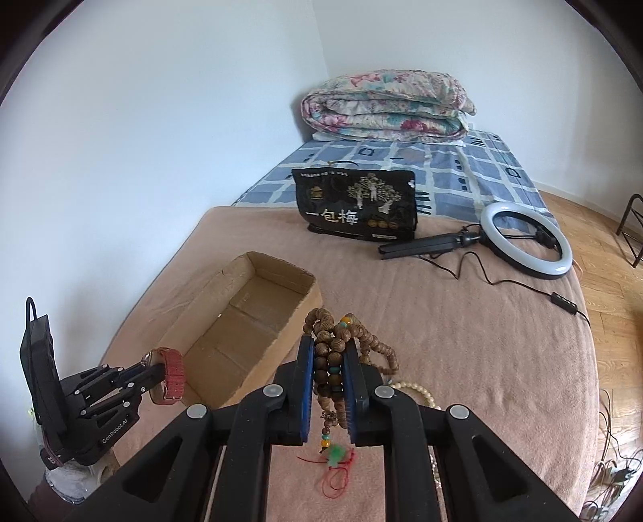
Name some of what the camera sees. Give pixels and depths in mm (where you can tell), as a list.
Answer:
- box (310, 289)
- brown wooden bead necklace (334, 341)
- tripod (527, 245): 397 mm

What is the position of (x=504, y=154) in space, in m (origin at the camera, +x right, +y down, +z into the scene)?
(0.800, -0.551, 0.769)

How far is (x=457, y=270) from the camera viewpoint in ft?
1.307

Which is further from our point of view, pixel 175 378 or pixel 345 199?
pixel 345 199

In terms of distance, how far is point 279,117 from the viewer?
2.810ft

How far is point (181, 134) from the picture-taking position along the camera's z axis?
1.659ft

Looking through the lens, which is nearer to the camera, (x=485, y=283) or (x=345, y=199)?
(x=485, y=283)

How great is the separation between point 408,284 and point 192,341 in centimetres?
38.2

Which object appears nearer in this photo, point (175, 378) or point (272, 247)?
point (175, 378)

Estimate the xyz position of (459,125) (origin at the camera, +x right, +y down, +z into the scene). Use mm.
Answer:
(552, -623, 751)

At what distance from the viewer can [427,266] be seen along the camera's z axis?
0.416m

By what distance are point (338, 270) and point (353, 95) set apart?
82.3 cm

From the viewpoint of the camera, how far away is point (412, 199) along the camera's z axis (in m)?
0.385

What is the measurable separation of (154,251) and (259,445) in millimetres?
645

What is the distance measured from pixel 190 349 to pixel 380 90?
1.036 meters

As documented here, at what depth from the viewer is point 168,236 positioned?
1.842 feet

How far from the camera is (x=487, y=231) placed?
0.419 meters

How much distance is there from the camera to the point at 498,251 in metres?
0.394
